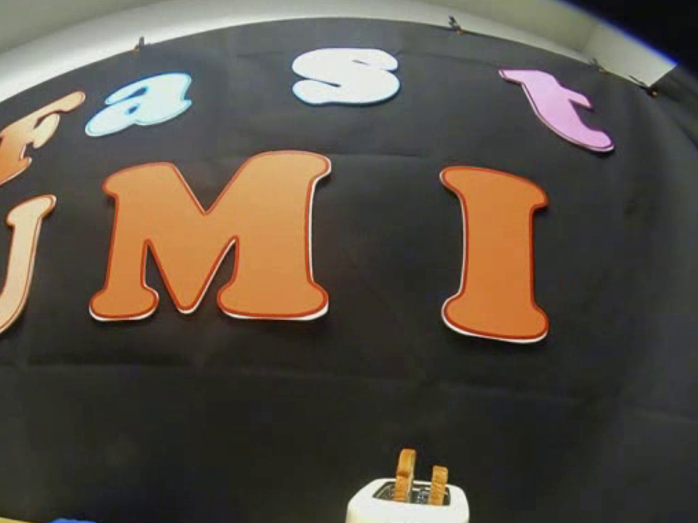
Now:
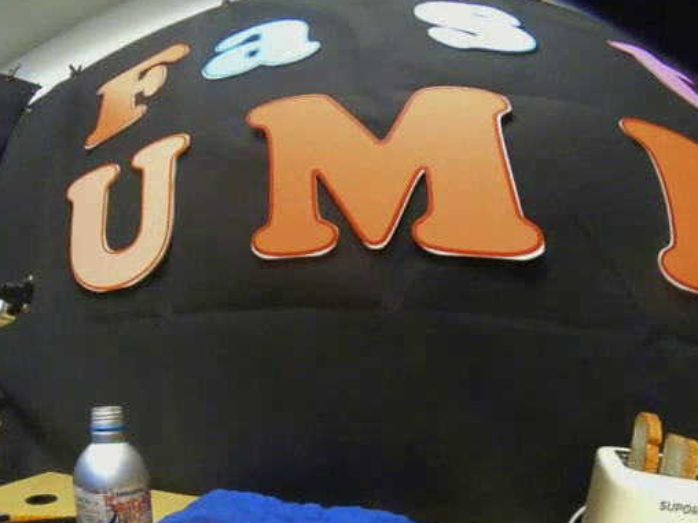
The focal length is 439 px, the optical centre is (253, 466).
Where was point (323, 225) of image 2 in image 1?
[146, 291]
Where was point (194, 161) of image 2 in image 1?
[56, 222]
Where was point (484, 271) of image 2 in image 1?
[275, 329]
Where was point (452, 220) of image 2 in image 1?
[251, 286]
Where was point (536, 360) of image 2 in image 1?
[318, 405]
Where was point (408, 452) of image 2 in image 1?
[211, 485]
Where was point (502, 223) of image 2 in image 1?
[294, 286]
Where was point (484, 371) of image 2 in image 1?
[272, 416]
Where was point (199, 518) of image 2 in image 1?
out of view
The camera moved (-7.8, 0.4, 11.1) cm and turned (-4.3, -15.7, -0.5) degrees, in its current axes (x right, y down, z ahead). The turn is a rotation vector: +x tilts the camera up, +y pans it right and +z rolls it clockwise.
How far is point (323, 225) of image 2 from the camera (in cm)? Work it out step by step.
Match in image 1: (146, 291)
Lens distortion: too large to triangulate
Estimated depth ≈ 46.7 cm
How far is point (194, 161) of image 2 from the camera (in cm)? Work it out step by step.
Match in image 1: (56, 222)
Lens distortion: too large to triangulate
Estimated depth ≈ 51.3 cm
